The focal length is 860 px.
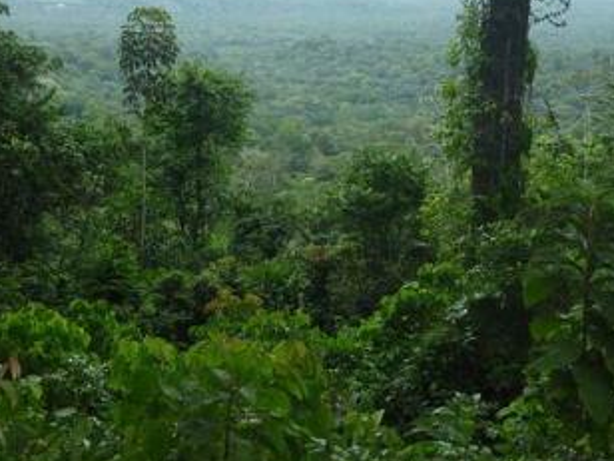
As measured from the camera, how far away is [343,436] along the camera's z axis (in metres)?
4.03

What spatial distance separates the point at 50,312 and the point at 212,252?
12048 millimetres

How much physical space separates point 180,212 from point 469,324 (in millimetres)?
17158

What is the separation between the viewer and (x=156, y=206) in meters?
22.7

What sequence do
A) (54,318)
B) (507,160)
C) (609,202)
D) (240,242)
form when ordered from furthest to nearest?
1. (240,242)
2. (507,160)
3. (54,318)
4. (609,202)

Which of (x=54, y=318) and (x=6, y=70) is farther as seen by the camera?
(x=6, y=70)

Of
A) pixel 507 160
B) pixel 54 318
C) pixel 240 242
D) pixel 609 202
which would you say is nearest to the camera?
pixel 609 202

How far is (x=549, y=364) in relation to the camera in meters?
3.07

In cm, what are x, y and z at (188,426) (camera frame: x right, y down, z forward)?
(-45, 74, 334)

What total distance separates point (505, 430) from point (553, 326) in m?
0.84

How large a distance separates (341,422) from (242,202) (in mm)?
18675

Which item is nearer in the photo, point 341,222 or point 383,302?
point 383,302

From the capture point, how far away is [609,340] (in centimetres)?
311

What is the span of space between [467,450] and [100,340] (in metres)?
5.59

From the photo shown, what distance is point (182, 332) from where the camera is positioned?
40.6 feet

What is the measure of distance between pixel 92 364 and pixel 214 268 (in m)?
8.92

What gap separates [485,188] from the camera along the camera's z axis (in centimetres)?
1179

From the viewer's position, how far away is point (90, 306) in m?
9.71

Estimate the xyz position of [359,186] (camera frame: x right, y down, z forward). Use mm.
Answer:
(863, -731, 14125)

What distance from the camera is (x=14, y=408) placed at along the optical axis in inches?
155

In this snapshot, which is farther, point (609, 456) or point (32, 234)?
point (32, 234)

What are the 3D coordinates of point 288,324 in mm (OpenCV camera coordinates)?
(-175, 838, 7899)

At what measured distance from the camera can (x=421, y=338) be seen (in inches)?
259
